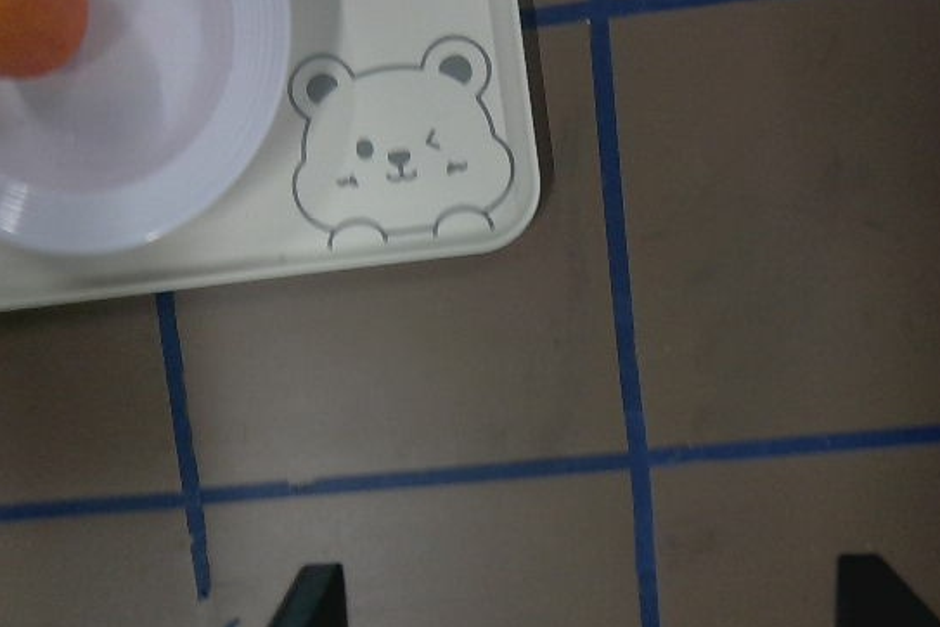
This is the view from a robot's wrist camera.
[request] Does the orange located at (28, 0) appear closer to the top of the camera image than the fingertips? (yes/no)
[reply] Yes.
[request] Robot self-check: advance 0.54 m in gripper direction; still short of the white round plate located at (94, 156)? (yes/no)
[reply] No.
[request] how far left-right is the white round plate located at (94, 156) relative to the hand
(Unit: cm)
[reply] Left 23.9 cm.
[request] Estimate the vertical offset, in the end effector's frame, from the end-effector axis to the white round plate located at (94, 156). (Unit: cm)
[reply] Up 9.7 cm.
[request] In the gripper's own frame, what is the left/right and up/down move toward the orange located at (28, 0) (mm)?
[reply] Left 238 mm, up 164 mm.
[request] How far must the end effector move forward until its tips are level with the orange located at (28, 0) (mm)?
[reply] 221 mm.
